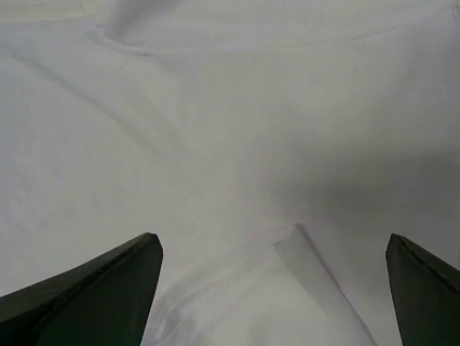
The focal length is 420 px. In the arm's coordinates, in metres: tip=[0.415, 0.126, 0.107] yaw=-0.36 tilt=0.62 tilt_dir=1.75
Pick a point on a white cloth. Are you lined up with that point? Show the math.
White cloth: at (262, 82)
Going straight down, the gripper lands at: (338, 171)
Error right in the picture ≈ -0.044 m
Error up in the picture ≈ 0.045 m
Picture right, in the arm's axes = (cos(yaw), sin(yaw)) = (cos(-0.36), sin(-0.36)) = (0.936, -0.352)
Picture up, in the arm's axes = (-sin(yaw), cos(yaw)) = (0.352, 0.936)
Move = error right × picture right + error up × picture up = -0.044 × (0.936, -0.352) + 0.045 × (0.352, 0.936) = (-0.025, 0.058) m
Target = tip + move = (0.415, 0.126) + (-0.025, 0.058) = (0.390, 0.184) m
Distance to move = √((-0.025)² + 0.058²) = 0.063 m
Lined up (within 0.02 m)? 0.063 ≥ 0.02, so no
